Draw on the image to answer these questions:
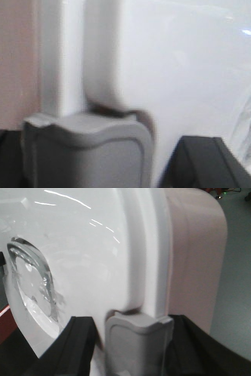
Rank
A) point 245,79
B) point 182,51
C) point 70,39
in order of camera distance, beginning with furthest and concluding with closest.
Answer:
point 245,79 → point 182,51 → point 70,39

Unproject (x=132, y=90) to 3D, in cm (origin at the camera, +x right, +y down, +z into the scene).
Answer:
(0.2, -0.1, 9.2)

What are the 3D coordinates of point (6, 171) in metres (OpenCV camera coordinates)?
(-0.028, 0.019, 0.088)

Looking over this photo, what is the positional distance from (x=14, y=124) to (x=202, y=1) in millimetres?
62

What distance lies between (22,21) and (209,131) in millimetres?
79

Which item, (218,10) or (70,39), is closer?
(70,39)

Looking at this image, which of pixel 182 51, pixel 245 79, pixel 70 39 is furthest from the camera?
pixel 245 79

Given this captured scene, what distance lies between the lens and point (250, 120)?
6.45 inches

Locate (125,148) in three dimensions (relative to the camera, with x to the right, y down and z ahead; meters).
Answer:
(0.000, 0.013, 0.091)

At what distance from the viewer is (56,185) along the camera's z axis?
0.087 m

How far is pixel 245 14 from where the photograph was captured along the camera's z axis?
12.4cm

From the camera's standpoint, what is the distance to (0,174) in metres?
0.087

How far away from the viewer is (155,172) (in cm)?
11.2

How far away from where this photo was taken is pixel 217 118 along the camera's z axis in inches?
5.43

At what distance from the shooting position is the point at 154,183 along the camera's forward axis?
112 mm

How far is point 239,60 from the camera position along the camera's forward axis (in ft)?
0.440

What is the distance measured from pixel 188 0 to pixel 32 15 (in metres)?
0.041

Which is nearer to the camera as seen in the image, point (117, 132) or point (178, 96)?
point (117, 132)

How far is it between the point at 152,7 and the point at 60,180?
0.046 metres

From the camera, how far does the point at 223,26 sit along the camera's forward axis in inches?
4.54

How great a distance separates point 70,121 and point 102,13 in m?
0.026

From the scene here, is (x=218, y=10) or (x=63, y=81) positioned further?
(x=218, y=10)
